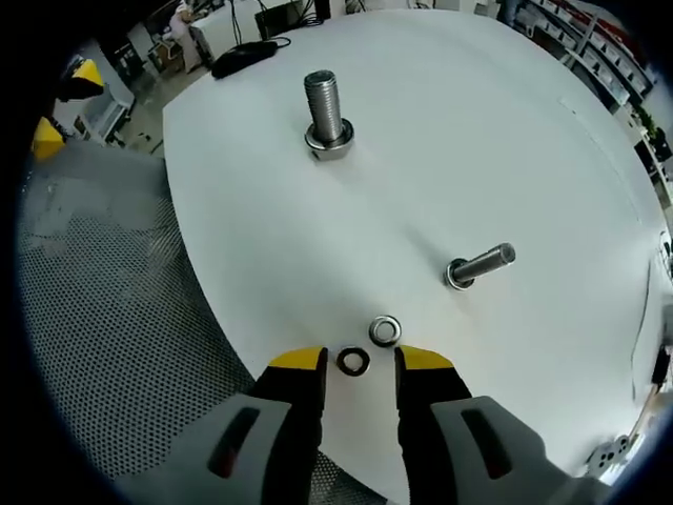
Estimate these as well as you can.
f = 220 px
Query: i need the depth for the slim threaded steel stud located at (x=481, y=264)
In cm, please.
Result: 9.2 cm
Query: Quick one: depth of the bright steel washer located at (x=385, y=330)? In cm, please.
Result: 12.5 cm
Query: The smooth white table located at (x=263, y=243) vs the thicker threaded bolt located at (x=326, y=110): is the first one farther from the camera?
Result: yes
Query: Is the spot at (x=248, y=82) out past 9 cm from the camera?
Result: yes
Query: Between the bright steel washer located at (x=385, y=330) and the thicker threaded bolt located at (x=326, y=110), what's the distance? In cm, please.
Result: 13.9 cm
